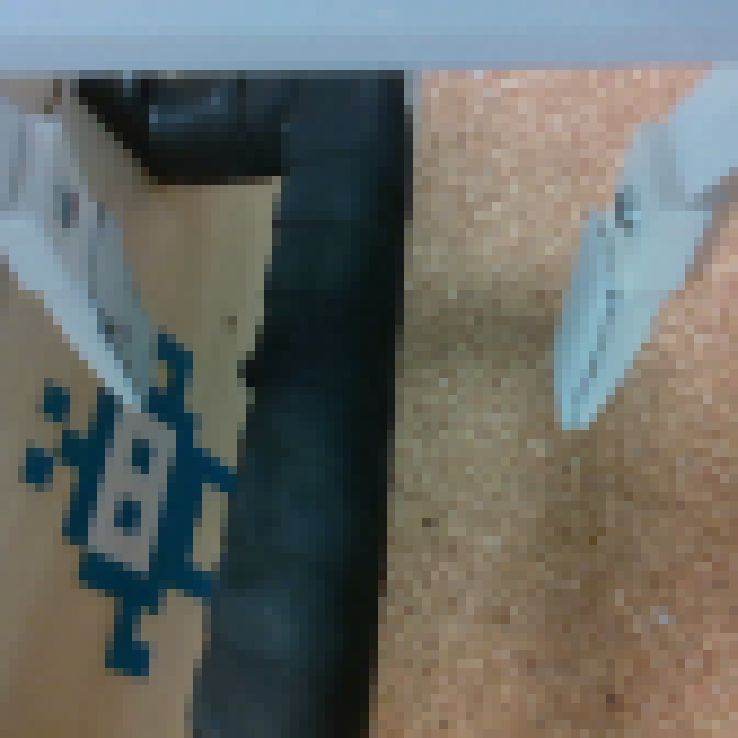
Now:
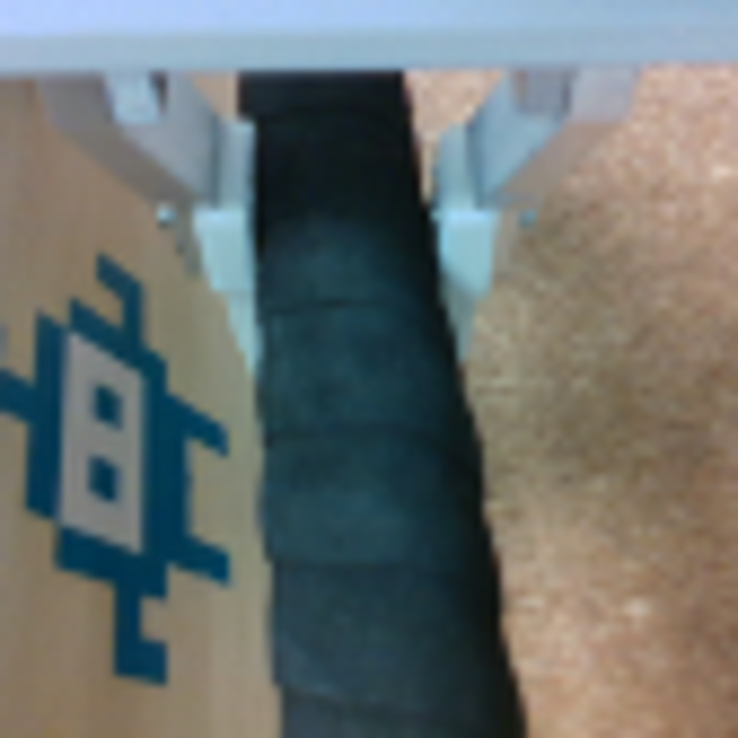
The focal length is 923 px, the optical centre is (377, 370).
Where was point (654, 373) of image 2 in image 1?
out of view
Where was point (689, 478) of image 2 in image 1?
out of view
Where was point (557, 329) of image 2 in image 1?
out of view
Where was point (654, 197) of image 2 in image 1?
out of view
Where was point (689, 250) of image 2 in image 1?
out of view
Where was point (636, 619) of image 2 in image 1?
out of view
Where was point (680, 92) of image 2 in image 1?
out of view
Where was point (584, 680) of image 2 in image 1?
out of view
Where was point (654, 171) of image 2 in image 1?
out of view
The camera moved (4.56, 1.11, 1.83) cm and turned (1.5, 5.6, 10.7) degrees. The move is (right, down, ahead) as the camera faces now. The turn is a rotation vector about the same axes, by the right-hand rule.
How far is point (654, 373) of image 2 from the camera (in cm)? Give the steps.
In image 1: out of view, so can't triangulate
Depth ≈ 26.9 cm
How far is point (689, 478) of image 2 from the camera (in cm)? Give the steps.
In image 1: out of view, so can't triangulate
Depth ≈ 25.5 cm
